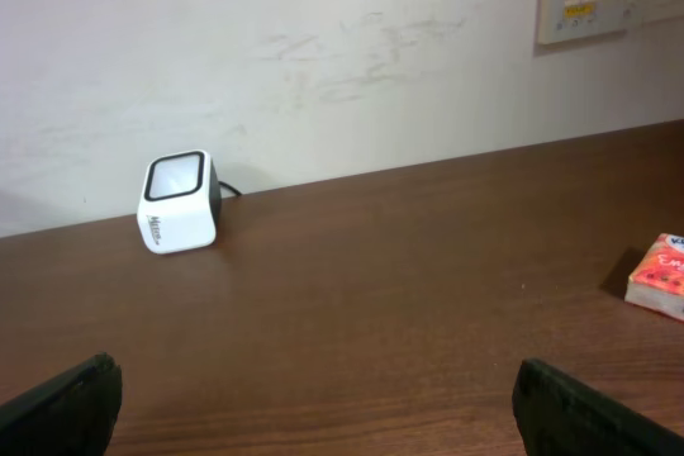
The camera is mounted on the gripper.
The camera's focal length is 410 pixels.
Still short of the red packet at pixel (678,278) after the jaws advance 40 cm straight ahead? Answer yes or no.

no

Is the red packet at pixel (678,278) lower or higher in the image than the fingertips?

higher

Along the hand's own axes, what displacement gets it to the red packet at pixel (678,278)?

right: 10.4 in / down: 3.4 in / forward: 7.3 in

